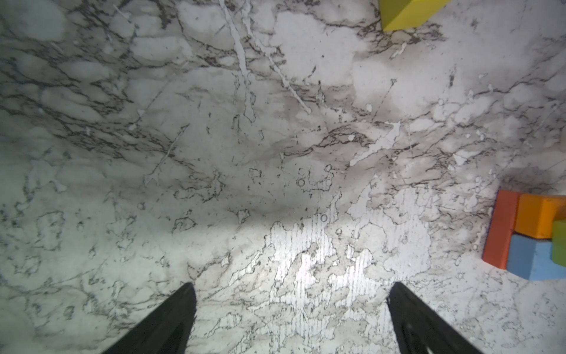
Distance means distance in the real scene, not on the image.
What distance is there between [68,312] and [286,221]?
5.99 inches

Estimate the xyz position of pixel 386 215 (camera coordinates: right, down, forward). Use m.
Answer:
(0.075, 0.025, 0.156)

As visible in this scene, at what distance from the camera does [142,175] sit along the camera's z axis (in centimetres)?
12.6

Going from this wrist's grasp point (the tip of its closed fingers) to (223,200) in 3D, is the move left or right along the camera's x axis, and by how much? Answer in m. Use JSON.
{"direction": "left", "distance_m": 0.045}

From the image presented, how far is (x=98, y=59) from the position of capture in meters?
0.116

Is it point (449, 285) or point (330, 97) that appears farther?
point (449, 285)

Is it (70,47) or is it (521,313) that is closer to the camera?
(70,47)

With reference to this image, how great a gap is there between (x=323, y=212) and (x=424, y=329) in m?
0.086

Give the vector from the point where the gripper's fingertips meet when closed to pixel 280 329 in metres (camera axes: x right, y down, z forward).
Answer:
(-0.008, 0.055, 0.059)

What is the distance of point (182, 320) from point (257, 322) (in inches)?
3.29

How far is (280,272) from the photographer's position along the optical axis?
148 millimetres

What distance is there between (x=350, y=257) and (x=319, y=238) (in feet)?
0.096

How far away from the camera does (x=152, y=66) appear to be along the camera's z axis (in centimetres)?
12.0

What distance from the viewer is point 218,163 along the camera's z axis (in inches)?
5.21

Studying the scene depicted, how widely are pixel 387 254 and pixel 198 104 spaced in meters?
0.173

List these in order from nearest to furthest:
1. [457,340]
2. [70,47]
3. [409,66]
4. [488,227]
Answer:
[457,340], [70,47], [409,66], [488,227]

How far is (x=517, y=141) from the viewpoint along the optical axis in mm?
167

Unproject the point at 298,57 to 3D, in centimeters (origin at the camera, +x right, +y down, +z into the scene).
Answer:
(0.5, -7.8, 13.3)

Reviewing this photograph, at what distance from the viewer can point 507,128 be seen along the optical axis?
0.164m

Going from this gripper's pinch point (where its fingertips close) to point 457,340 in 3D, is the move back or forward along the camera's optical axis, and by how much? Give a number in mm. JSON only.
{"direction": "back", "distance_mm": 31}

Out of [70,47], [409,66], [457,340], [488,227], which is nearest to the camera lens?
[457,340]

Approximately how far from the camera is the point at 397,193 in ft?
0.509

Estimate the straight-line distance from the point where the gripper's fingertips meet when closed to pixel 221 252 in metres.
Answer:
0.066

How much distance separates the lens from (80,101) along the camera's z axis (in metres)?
0.117

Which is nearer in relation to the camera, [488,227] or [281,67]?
[281,67]

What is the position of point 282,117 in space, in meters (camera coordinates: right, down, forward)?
(-0.005, -0.041, 0.135)

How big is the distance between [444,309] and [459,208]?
0.085 metres
